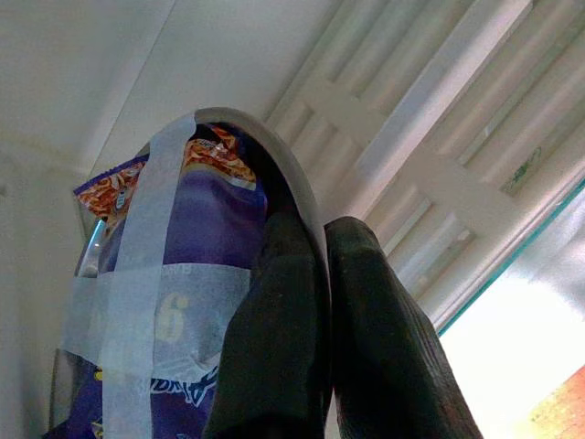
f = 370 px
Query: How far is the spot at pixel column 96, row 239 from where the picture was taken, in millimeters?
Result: about 156 millimeters
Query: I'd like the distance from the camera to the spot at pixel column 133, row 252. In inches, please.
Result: about 4.5 inches
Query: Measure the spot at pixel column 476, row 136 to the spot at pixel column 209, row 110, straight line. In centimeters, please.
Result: about 15.7 centimeters
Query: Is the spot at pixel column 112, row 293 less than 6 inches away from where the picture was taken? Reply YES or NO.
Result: YES
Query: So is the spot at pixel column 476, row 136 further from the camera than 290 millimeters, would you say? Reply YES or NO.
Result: NO
